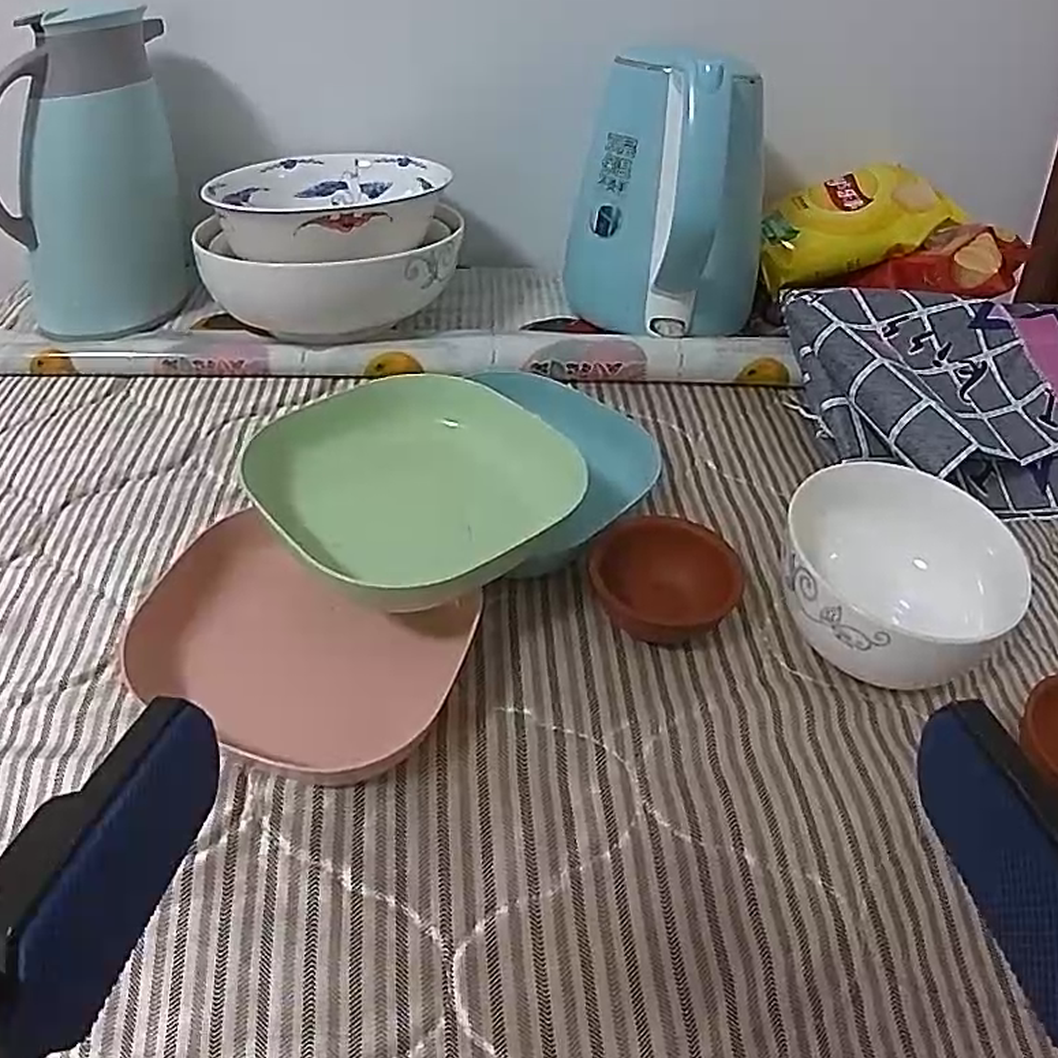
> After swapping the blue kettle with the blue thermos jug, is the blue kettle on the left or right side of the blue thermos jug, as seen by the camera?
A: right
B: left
B
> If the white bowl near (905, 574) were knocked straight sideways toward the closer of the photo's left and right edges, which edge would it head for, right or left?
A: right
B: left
A
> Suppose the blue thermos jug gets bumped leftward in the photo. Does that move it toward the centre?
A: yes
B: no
B
